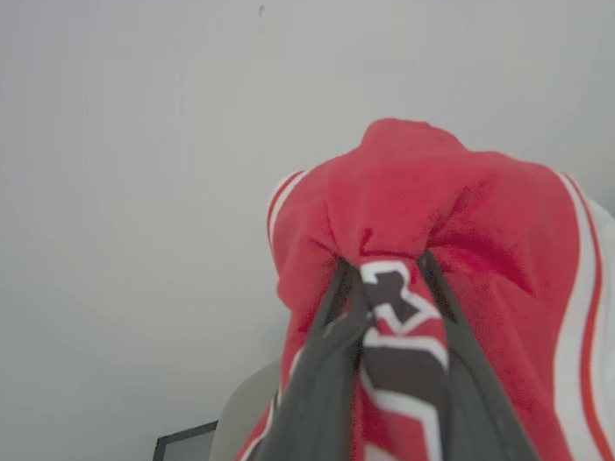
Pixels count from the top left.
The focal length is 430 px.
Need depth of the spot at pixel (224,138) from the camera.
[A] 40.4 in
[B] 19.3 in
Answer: [B]
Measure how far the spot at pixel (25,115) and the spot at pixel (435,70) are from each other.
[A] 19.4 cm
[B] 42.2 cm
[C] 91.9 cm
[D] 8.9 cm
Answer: [B]
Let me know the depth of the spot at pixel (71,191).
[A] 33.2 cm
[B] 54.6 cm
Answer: [B]
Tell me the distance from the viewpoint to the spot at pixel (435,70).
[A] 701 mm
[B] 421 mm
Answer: [B]
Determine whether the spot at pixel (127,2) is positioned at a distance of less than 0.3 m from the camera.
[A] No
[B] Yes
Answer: [A]
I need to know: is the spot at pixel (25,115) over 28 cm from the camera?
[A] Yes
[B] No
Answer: [A]
